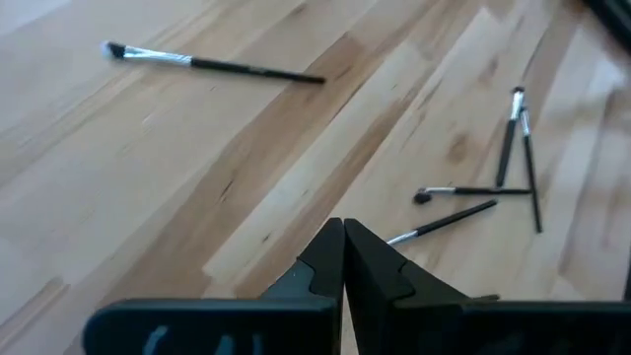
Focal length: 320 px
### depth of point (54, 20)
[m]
about 0.198 meters

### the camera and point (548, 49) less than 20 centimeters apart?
no

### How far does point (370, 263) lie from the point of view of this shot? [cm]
about 7.3 centimeters

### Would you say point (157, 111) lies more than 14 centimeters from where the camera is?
yes

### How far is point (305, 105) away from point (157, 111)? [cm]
about 10.6 centimeters

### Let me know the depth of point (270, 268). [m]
about 0.211 meters

